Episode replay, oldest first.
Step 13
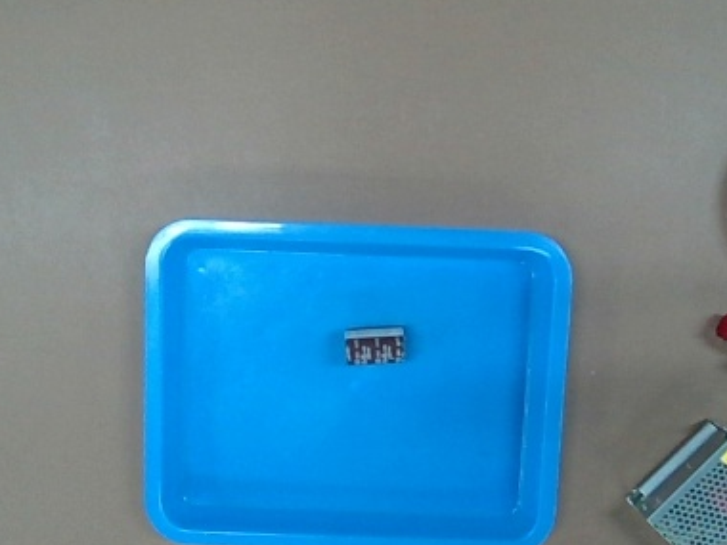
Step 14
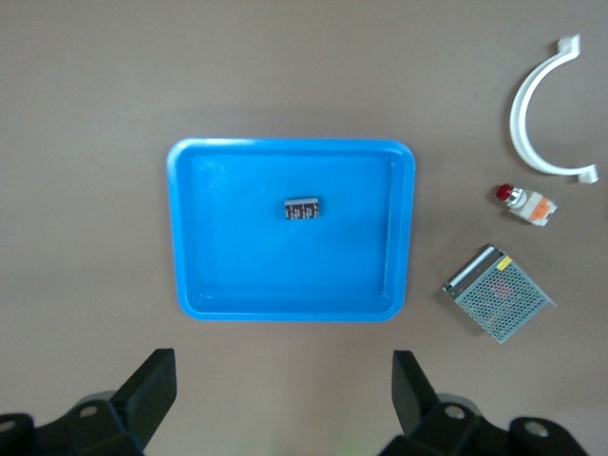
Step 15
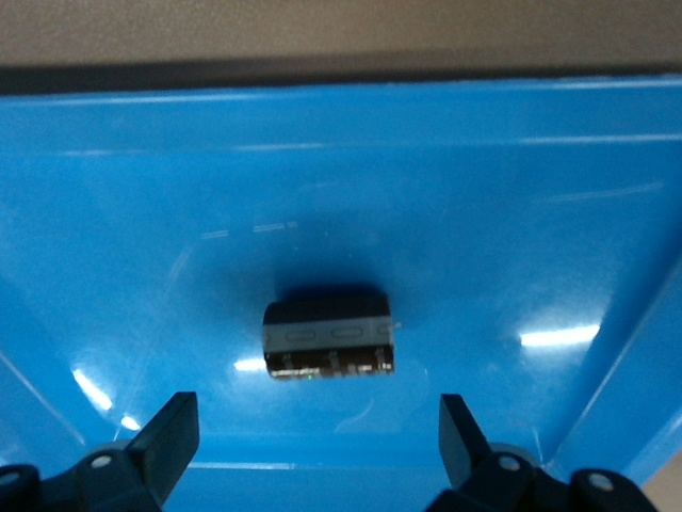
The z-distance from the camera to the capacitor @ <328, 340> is 14.2 cm.
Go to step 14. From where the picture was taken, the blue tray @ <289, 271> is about 55.9 cm away.
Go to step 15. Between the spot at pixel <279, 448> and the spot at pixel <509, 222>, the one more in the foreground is the spot at pixel <509, 222>.
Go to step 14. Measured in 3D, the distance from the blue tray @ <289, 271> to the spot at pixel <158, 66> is 33.5 cm.
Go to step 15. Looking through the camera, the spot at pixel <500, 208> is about 13.6 cm away.
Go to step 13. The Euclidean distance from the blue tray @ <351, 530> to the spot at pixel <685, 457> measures 28.3 cm.
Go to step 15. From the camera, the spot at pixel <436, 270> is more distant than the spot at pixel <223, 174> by 2.5 cm.
